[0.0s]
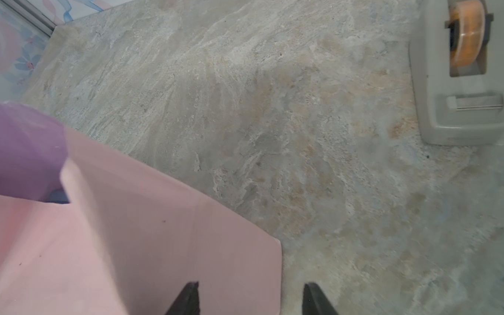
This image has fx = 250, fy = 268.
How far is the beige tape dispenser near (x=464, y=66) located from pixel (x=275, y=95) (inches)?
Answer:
6.7 inches
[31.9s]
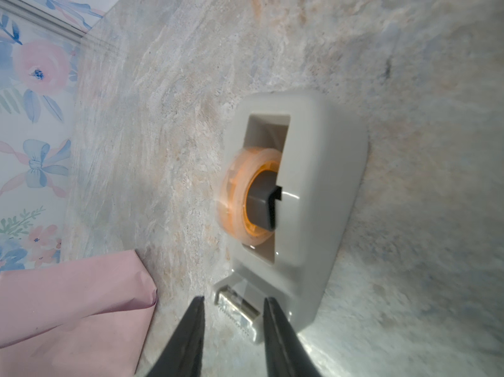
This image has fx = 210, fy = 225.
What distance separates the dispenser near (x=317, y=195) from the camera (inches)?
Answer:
3.5 inches
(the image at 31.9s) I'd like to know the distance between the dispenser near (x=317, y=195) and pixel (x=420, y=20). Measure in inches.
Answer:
3.7 inches
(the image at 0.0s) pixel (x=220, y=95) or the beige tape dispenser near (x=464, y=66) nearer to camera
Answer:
the beige tape dispenser near (x=464, y=66)
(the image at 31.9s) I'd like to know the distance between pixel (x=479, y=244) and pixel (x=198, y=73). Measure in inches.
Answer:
9.0 inches
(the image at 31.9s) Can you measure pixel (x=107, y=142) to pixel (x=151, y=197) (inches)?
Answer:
8.4 inches
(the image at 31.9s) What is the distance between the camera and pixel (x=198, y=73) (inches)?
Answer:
8.3 inches
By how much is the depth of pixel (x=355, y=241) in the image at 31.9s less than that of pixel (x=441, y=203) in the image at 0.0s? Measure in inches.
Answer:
3.2 inches
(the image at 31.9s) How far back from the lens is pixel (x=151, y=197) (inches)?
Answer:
10.4 inches
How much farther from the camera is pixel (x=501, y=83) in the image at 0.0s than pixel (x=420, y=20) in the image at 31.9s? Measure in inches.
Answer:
3.1 inches
